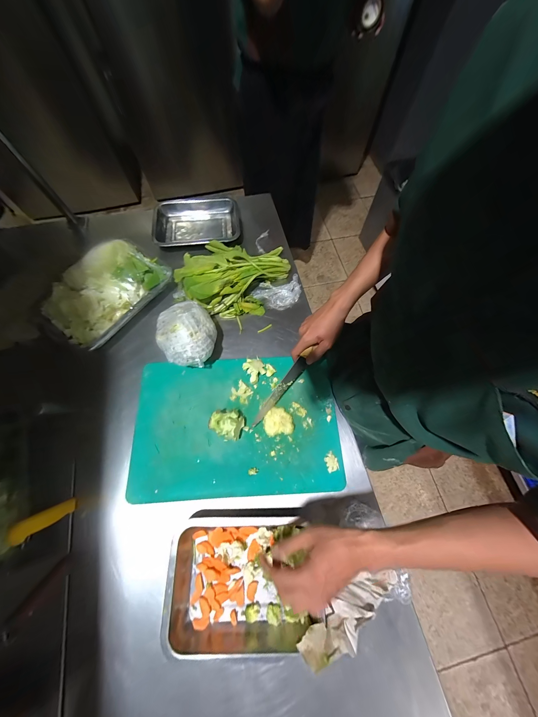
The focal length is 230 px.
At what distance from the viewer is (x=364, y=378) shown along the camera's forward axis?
407 mm

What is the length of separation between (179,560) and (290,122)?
1.508 m

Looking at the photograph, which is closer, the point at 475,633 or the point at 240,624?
the point at 240,624

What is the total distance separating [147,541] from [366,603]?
0.422 m

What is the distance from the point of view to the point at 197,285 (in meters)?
0.566

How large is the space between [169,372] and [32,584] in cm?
44.8

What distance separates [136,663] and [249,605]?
0.205m

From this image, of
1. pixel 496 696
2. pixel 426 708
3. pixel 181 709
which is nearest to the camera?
pixel 181 709

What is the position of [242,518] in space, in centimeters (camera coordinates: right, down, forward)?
(-4.9, 29.3, 42.3)

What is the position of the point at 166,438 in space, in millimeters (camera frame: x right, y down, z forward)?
(-221, 172, 498)

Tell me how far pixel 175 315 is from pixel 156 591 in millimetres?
537

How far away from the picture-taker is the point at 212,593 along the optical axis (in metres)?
0.414

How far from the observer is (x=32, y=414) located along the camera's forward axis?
1.600ft

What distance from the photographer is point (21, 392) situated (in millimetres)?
488

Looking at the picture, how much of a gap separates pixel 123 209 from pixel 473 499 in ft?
9.556

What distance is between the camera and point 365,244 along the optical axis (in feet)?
5.448

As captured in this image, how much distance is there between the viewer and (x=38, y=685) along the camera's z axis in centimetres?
35.6

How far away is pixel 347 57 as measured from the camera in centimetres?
89.1

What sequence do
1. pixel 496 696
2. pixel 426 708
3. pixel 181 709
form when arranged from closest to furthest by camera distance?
pixel 181 709, pixel 426 708, pixel 496 696

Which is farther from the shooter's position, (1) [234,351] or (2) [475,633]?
(2) [475,633]

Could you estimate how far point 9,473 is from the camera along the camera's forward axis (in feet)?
1.493

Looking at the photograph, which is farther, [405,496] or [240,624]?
[405,496]

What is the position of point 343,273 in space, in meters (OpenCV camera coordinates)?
(0.538, -0.615, 1.673)
